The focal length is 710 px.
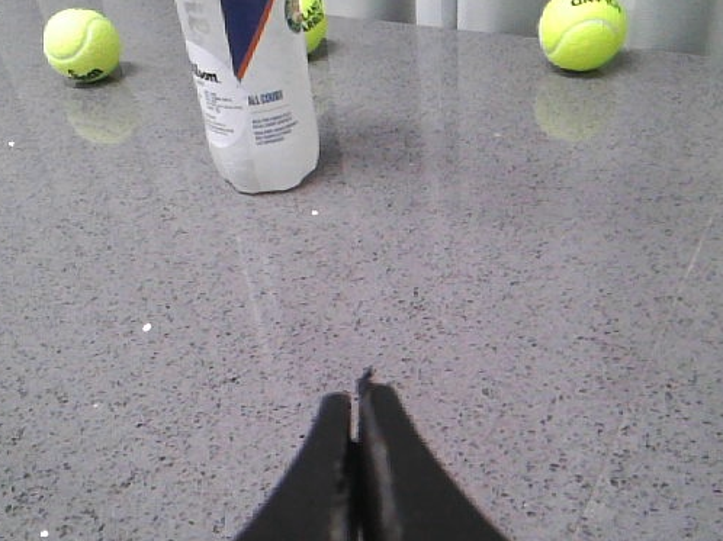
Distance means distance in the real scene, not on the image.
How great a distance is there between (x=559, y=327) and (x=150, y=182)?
304 millimetres

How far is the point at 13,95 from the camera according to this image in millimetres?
658

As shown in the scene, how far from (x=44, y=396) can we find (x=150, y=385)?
50mm

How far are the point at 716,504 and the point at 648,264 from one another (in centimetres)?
14.9

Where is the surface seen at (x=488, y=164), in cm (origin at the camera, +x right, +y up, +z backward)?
(8.7, 7.3, -48.9)

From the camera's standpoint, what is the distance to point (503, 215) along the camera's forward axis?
438 mm

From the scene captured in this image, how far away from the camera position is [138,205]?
48.0 centimetres

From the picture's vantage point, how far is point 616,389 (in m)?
0.320

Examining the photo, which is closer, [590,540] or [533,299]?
[590,540]

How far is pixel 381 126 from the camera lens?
55.1cm

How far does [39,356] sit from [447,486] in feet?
1.078

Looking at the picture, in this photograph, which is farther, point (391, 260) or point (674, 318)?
point (391, 260)

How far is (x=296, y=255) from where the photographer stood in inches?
16.47

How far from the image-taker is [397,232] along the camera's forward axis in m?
0.430

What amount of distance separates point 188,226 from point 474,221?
0.180 metres

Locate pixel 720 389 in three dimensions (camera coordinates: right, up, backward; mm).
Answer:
(155, -51, -317)

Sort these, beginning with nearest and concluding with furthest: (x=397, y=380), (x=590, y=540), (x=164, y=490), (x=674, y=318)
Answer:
(x=590, y=540) → (x=164, y=490) → (x=397, y=380) → (x=674, y=318)

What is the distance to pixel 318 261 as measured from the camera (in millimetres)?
413

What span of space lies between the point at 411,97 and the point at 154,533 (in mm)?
417

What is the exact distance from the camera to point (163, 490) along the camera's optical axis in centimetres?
29.3

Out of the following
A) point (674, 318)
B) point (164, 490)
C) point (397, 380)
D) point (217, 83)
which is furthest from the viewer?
point (217, 83)

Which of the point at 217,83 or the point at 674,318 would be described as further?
the point at 217,83

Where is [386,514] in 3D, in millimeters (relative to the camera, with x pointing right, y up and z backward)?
(3, -27, -80)
